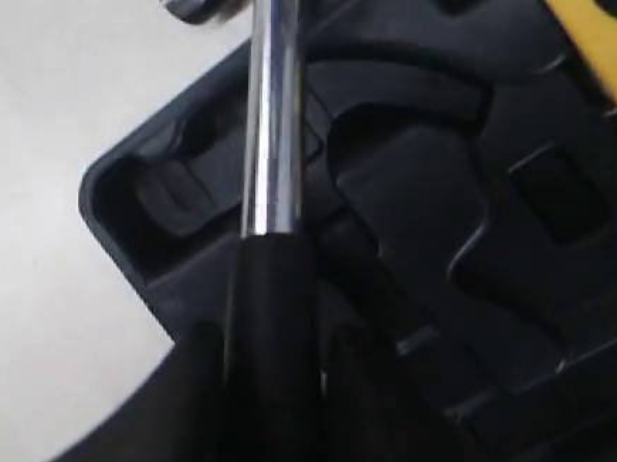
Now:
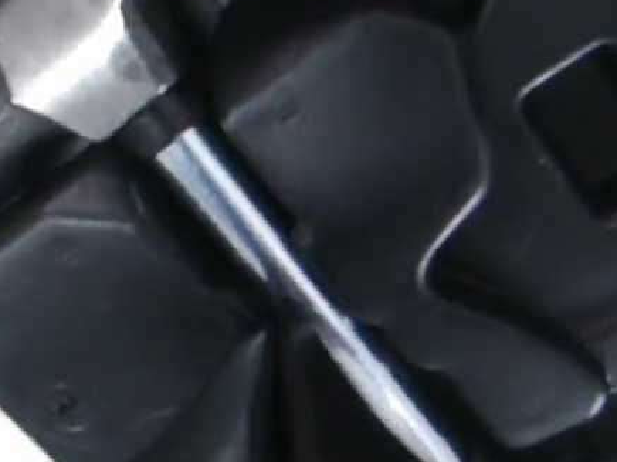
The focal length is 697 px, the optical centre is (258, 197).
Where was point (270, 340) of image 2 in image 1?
on the gripper
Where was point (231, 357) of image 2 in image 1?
on the gripper
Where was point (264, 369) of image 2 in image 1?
on the gripper
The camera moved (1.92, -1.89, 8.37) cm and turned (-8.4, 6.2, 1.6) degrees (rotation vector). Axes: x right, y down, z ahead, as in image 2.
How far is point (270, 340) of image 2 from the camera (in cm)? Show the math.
Match in image 1: it moves with the camera, so can't triangulate
Estimated depth: about 10.7 cm
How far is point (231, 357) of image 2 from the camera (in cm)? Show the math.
Match in image 1: it moves with the camera, so can't triangulate
Estimated depth: about 10.1 cm
